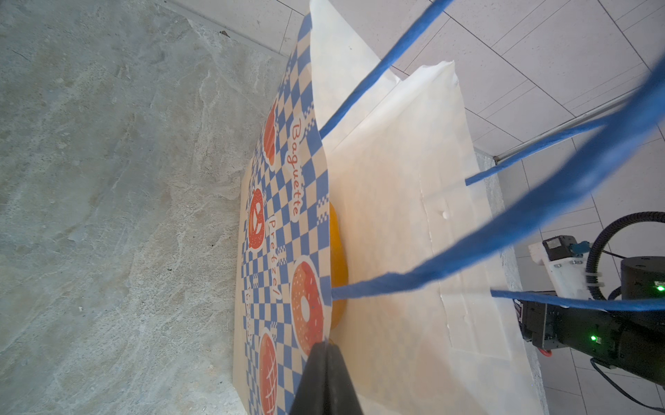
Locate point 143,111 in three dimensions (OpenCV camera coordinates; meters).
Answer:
(-0.259, -0.141, 0.334)

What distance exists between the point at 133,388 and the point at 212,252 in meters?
0.16

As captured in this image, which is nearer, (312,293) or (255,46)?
(312,293)

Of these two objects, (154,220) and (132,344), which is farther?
(154,220)

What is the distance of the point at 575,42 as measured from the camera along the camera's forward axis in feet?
1.57

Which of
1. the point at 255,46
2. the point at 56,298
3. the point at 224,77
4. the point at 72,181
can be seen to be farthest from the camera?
the point at 255,46

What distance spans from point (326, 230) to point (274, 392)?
11.5 centimetres

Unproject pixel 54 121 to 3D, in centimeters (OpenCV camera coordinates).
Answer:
(-33.3, -11.0, 28.6)

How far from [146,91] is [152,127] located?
5.7 cm

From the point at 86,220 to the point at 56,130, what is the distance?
114mm

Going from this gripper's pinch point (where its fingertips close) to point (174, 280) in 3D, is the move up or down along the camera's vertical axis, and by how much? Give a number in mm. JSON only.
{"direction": "down", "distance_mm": 27}

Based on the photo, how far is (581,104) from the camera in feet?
1.97

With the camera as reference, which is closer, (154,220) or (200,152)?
(154,220)

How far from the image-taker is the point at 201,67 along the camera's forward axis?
15.42 inches

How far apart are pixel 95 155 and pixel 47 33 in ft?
0.56

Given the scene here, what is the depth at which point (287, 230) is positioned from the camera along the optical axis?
142mm

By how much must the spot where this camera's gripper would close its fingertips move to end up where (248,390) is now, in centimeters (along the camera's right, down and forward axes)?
(-6.9, 10.1, 12.2)

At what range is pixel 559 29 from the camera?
46.1 cm

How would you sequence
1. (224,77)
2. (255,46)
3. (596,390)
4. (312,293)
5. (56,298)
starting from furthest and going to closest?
1. (596,390)
2. (255,46)
3. (224,77)
4. (56,298)
5. (312,293)

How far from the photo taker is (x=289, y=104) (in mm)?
144

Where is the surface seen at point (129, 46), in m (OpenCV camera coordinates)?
(-0.293, -0.240, 0.348)

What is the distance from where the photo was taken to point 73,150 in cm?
28.7

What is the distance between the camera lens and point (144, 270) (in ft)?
0.95

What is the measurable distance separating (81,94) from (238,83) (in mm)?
212

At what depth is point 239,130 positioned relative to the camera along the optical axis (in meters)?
0.39

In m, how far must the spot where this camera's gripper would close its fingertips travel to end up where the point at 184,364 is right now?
0.28

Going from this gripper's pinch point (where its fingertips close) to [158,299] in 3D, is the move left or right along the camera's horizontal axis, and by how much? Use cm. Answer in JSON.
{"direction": "left", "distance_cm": 20.4}
